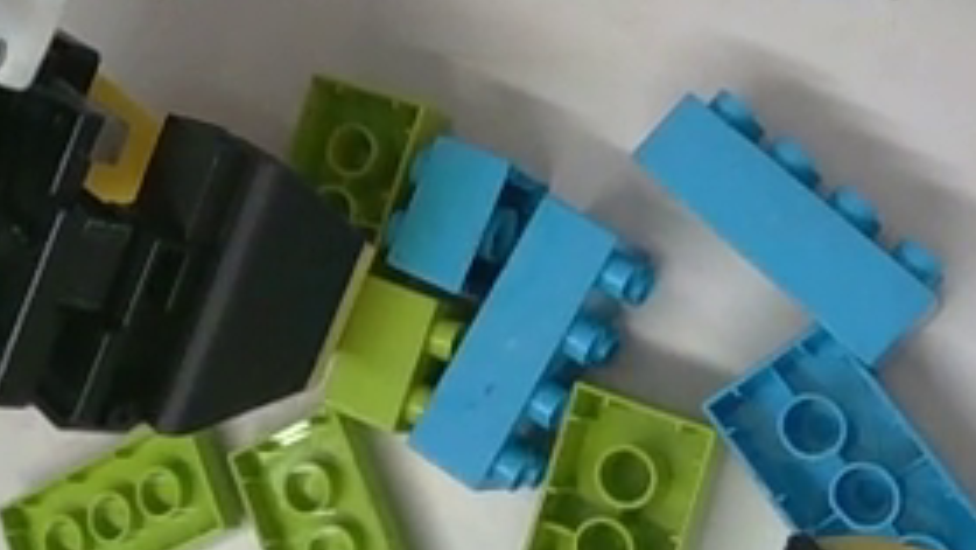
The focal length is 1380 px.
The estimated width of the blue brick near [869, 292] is 20 millimeters.
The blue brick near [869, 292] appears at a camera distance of 268 millimeters.
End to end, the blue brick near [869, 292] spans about 63 millimeters.
